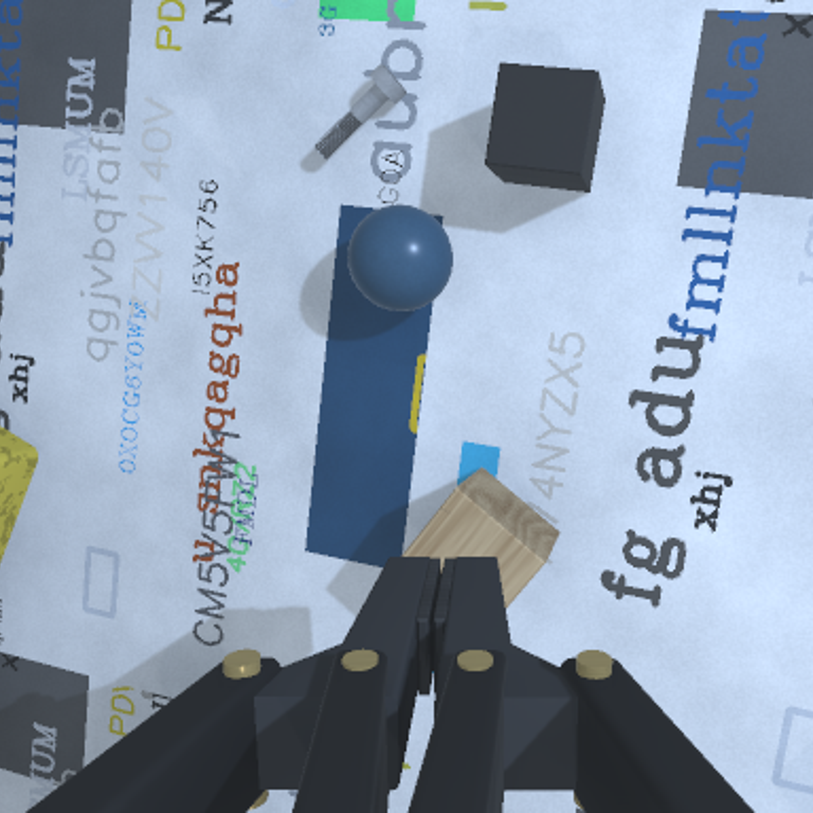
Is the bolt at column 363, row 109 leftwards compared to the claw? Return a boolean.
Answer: true
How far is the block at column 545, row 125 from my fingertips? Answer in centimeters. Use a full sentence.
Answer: Distance from the claw tips to the block at column 545, row 125 is estimated at 10.2 centimeters.
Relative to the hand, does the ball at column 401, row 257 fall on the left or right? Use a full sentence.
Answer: Aligning the TCP with the ball at column 401, row 257 requires a shift to the left.
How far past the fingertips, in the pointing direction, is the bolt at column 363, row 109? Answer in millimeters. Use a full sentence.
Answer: For the fingertips to be even with the bolt at column 363, row 109, the arm must advance 68 millimeters.
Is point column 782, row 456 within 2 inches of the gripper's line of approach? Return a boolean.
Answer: false
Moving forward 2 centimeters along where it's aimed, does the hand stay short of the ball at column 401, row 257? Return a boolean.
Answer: true
